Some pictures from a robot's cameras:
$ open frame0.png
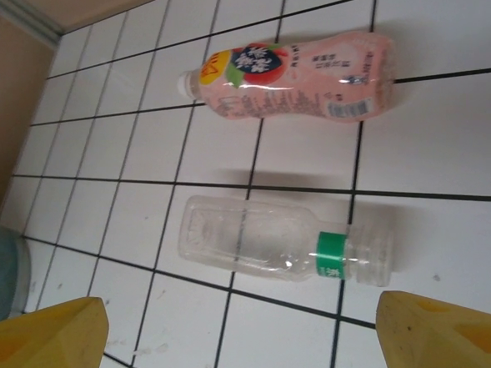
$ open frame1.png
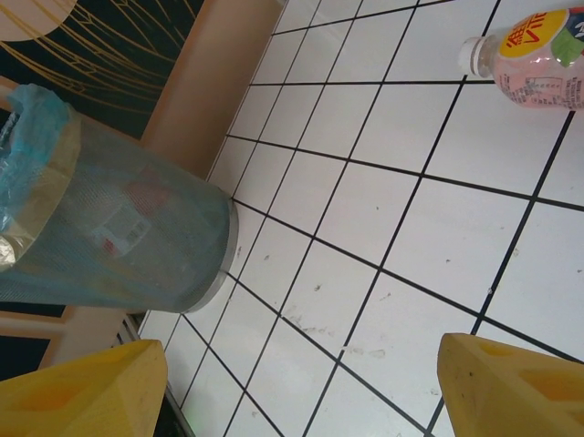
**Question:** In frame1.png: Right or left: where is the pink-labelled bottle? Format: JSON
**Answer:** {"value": "right"}

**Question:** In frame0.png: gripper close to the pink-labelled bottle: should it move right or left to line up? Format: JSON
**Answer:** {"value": "right"}

